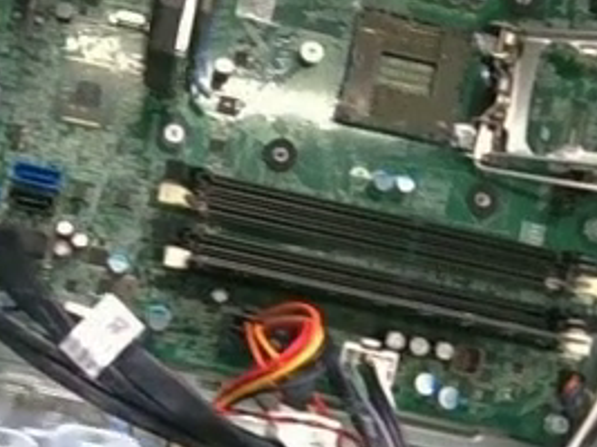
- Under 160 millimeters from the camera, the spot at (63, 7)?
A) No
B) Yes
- A) No
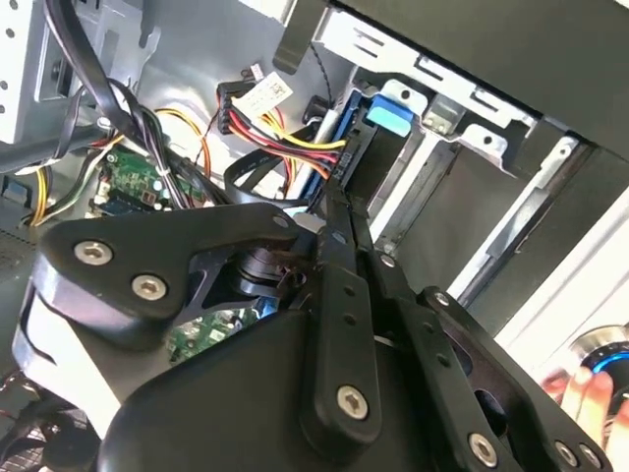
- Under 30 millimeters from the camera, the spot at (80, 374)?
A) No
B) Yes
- A) No
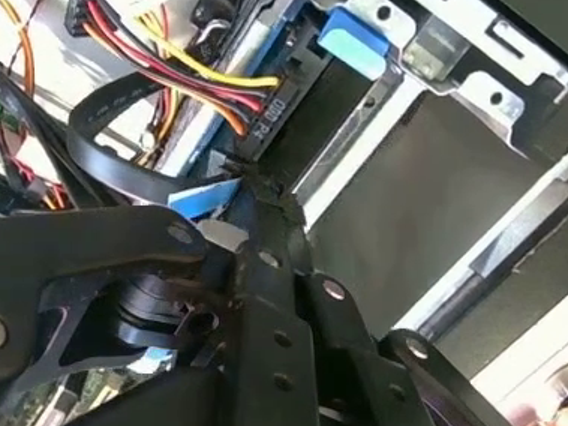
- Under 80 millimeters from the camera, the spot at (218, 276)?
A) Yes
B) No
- B) No
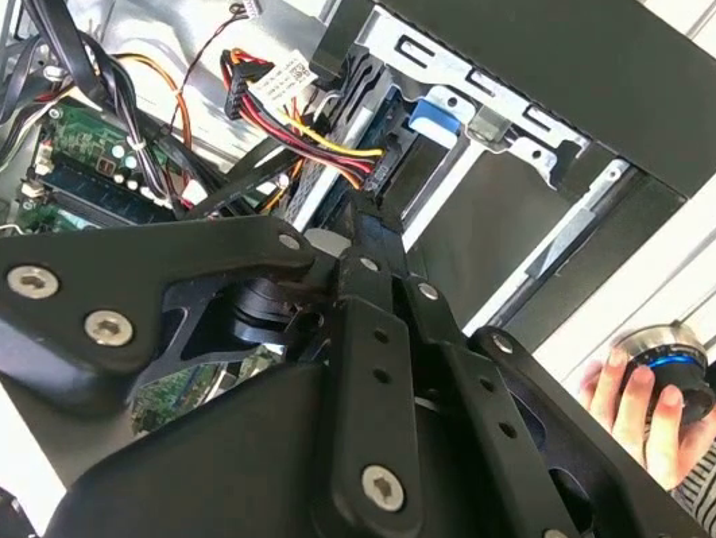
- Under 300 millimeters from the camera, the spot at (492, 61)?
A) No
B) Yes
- B) Yes
